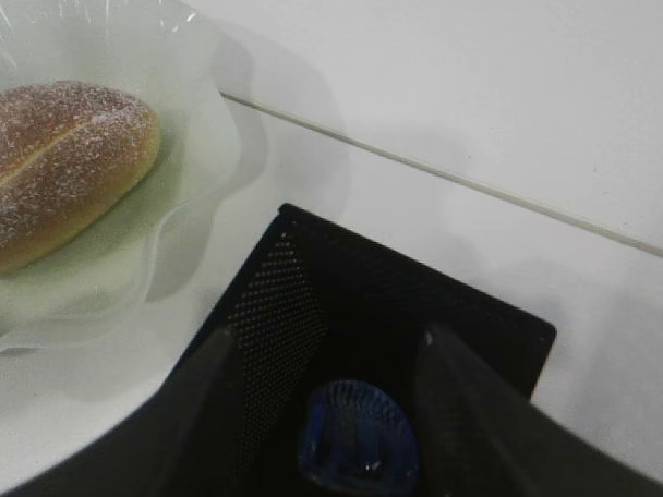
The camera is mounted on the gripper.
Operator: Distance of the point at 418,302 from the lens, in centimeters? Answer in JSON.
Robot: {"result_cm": 14.5}
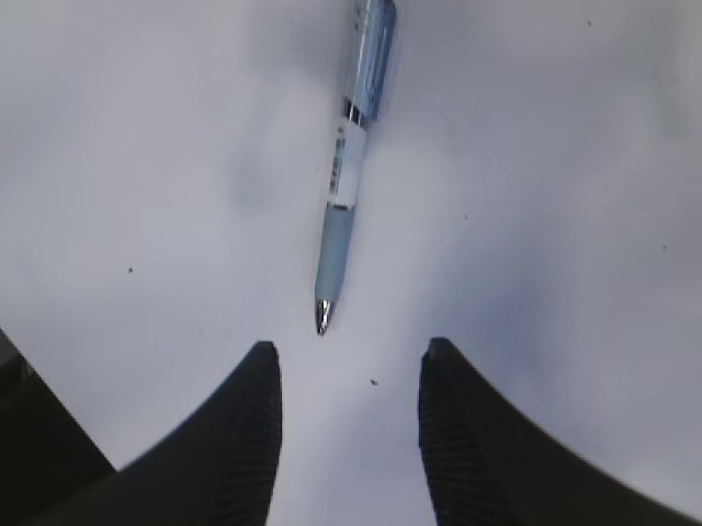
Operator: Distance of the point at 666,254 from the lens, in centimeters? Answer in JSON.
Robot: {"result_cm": 21.4}
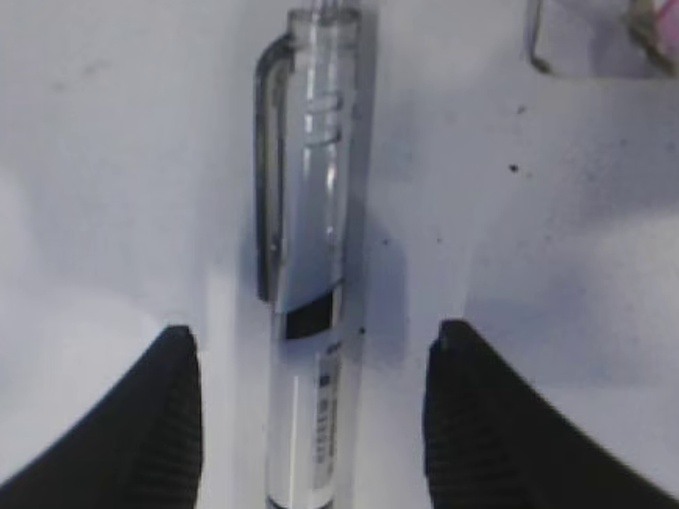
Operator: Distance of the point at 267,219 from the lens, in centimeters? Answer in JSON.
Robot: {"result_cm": 12.0}
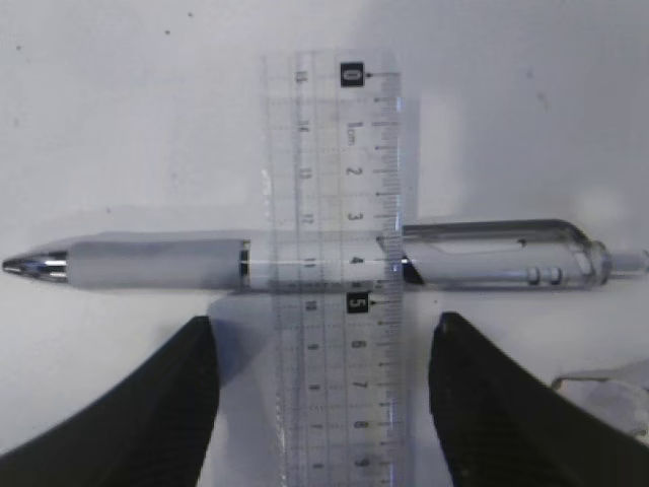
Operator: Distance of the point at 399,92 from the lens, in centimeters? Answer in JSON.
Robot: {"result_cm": 11.9}
